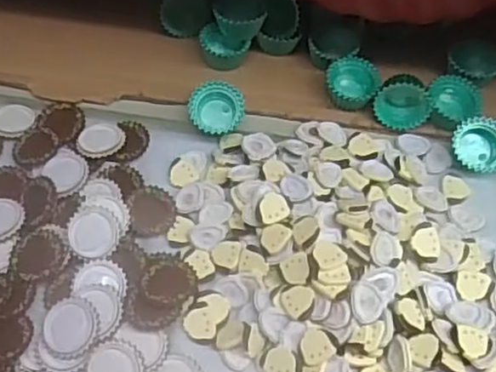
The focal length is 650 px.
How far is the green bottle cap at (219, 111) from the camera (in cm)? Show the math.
Edge pixels: (187, 108), (244, 108)
True span ≈ 3.4 cm
Apparent span = 244 − 187 = 57 px
Distance from the camera = focal length × true span ÷ apparent span = 650 × 3.4 ÷ 57 = 38.8 cm
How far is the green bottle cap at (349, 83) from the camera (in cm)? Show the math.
Edge pixels: (325, 83), (381, 83)
True span ≈ 3.4 cm
Apparent span = 381 − 325 = 56 px
Distance from the camera = focal length × true span ÷ apparent span = 650 × 3.4 ÷ 56 = 39.5 cm
